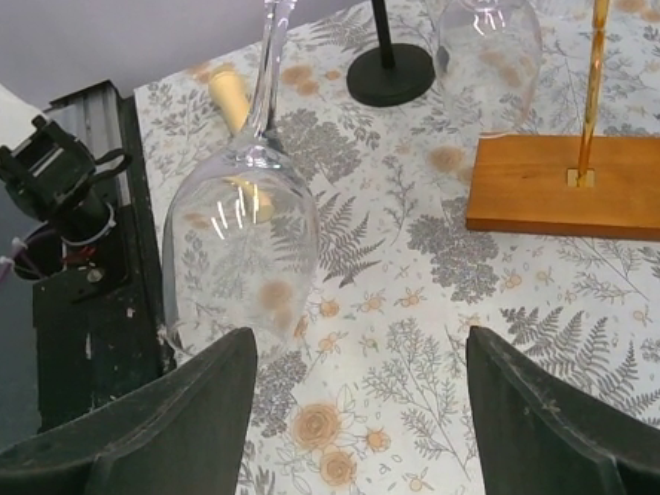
A straight line from the surface at (501, 318) to the surface at (580, 11) would be 48.6 cm long.
The camera is separated from the surface at (101, 327) by 61.5 cm.
Seen from the camera, the surface at (580, 11) lies at a depth of 75.8 cm.
The surface at (494, 46) has a depth from the camera of 39.4 cm.
